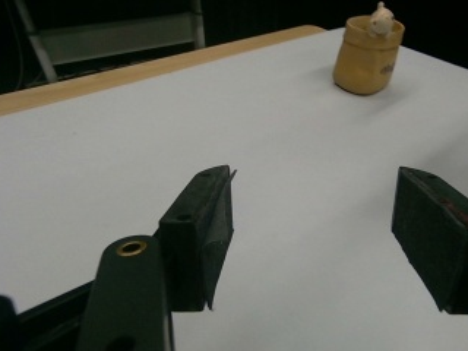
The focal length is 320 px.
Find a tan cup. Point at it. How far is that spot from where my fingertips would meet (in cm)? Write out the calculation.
Where the fingertips would meet: at (309, 196), depth ≈ 11.4 cm
Tan cup: at (367, 53), depth ≈ 38.4 cm
Ahead = object depth − fingertip depth = 38.4 − 11.4 = 27.0 cm
Right of the fingertips ≈ 9.4 cm
Down from the fingertips ≈ -15.6 cm
Total distance = √(ahead² + right² + down²) = √(27.0² + 9.4² + (-15.6)²) = 32.6 cm
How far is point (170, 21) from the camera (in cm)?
168.1
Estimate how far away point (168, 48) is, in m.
2.015
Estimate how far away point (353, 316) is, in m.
0.197
